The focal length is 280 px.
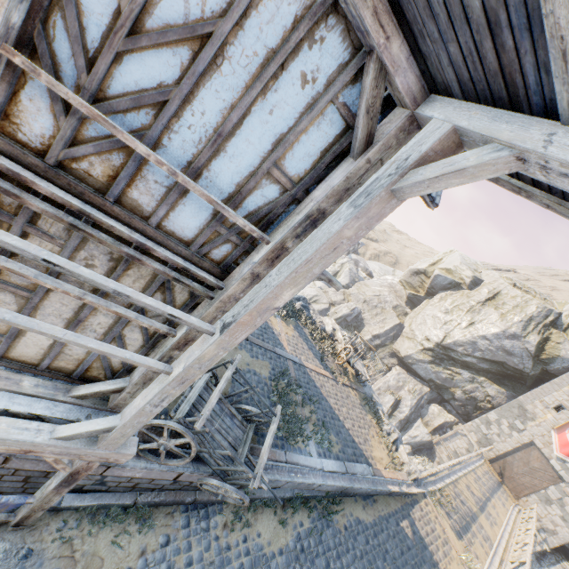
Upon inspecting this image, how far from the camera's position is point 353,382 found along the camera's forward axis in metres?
15.0

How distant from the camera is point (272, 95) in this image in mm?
2631

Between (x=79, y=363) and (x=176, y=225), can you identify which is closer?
(x=176, y=225)

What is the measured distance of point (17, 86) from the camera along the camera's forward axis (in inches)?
88.4

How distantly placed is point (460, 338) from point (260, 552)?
28.5 metres

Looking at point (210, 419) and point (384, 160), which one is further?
point (210, 419)

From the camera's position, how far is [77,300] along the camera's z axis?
3.58 meters

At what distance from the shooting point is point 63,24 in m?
2.09

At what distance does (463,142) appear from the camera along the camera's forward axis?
223cm

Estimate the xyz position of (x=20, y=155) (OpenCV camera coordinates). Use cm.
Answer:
(-231, -113, 248)

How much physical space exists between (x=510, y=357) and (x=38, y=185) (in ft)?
115

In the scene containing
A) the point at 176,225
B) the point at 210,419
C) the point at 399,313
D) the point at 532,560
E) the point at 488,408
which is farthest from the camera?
the point at 399,313

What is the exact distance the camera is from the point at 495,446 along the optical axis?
2505 cm

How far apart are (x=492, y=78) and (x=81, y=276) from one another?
337 centimetres

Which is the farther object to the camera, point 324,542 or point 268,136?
point 324,542

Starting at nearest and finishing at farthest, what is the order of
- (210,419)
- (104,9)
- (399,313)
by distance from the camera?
(104,9)
(210,419)
(399,313)

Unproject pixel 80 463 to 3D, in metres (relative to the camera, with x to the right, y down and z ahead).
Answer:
(-3.02, 2.65, 4.21)

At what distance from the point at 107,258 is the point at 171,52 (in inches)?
86.2

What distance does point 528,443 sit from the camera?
2397 cm

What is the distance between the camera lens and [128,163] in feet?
8.88

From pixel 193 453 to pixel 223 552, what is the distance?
3.76 metres

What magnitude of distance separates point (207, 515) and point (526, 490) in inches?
1139

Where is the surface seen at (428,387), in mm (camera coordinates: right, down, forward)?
(15290, 10935, 30297)
